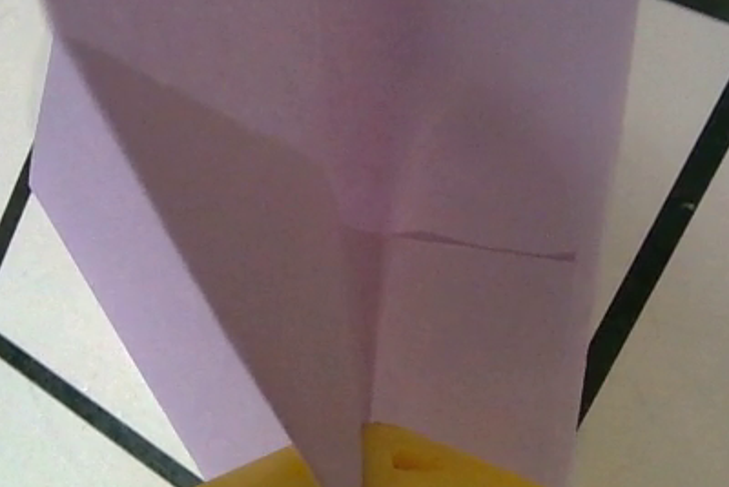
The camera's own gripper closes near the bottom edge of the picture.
The gripper is lined up with the paper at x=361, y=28 once it moves 0.001m right and 0.047m up.
The gripper's remaining advance to be level with the paper is 0.043m.
